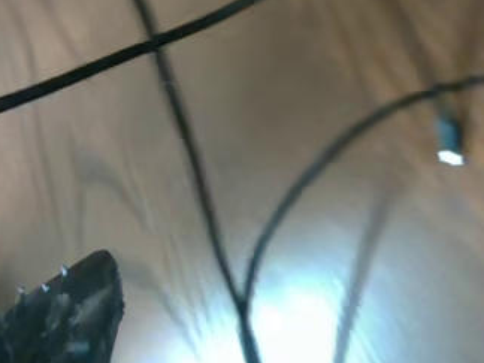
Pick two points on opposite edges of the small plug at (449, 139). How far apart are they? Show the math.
Actual span ≈ 2.7 cm
Opposite edges: (448, 118), (451, 164)
Span in the image = √((451 - 448)² + (164 - 118)²) = 46 px
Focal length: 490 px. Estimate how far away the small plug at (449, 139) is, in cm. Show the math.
Distance from the camera = focal length · actual span / span in the image = 490 · 2.7 / 46 = 28.8 cm
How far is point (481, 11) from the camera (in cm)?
29.7
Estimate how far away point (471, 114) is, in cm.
28.2
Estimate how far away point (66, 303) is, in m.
0.072
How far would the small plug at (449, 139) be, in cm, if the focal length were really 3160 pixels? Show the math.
Distance from the camera = focal length · actual span / span in the image = 3160 · 2.7 / 46 = 185.5 cm
